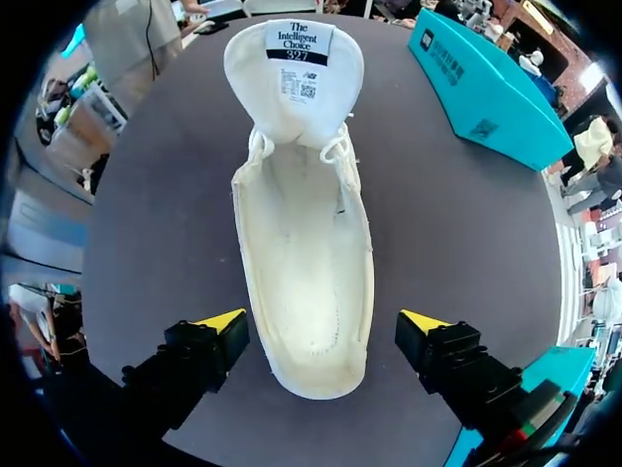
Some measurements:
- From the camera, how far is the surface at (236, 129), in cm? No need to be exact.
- around 25 cm
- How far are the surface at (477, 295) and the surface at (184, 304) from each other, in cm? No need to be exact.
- around 35 cm
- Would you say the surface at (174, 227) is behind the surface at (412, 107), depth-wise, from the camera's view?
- no
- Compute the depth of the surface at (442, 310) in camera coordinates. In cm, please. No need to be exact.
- around 19 cm
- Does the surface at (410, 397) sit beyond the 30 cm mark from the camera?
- no
